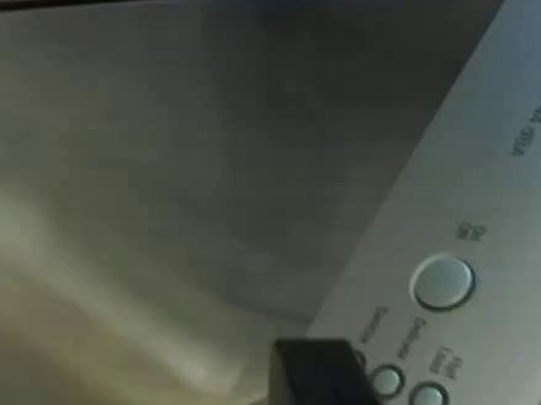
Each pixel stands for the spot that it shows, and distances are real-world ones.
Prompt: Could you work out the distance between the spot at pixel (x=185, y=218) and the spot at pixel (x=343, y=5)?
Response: Approx. 13.2 cm.

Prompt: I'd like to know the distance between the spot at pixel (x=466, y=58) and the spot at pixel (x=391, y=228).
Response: Approx. 8.6 cm.

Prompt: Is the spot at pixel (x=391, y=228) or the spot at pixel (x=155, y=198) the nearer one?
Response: The spot at pixel (x=391, y=228).

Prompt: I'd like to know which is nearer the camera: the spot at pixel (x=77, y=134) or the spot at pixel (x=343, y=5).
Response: The spot at pixel (x=343, y=5).

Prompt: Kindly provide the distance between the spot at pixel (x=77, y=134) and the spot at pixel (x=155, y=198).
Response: Approx. 12.8 cm.

